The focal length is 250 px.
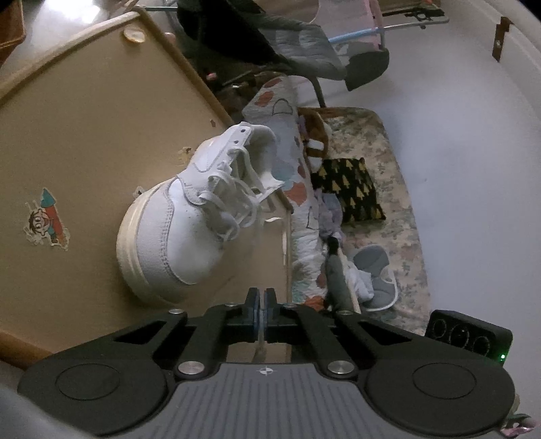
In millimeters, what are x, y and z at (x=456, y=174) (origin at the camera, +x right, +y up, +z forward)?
(1196, 379, 1232)

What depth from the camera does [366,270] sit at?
3.869 feet

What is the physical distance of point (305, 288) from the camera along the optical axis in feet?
2.823

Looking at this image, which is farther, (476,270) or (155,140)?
(476,270)

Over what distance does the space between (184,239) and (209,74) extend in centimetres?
140.7

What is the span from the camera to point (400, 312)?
117.3 cm

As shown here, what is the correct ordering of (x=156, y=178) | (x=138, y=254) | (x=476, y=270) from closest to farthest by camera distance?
1. (x=138, y=254)
2. (x=156, y=178)
3. (x=476, y=270)

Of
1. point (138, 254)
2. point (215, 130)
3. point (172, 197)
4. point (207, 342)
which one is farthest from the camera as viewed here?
point (215, 130)

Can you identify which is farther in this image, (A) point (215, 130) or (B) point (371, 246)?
(B) point (371, 246)

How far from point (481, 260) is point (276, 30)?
1.659 metres

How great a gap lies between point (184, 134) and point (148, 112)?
2.23 inches

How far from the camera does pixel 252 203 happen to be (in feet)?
0.751

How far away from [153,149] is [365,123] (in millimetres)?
1584

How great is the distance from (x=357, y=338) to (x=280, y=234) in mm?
397

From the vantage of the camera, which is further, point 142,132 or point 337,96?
point 337,96

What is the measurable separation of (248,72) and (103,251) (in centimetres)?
142.4

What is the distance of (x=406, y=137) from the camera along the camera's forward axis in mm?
1412

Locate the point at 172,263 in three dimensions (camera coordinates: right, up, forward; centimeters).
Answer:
(-6.4, -2.0, 16.5)

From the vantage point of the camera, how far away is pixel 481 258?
1085mm

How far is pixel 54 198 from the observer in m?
0.120

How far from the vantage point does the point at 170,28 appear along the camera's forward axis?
94.0cm

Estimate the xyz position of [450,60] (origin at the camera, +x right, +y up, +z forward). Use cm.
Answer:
(152.0, 143.2, 128.3)

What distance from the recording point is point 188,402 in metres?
0.047
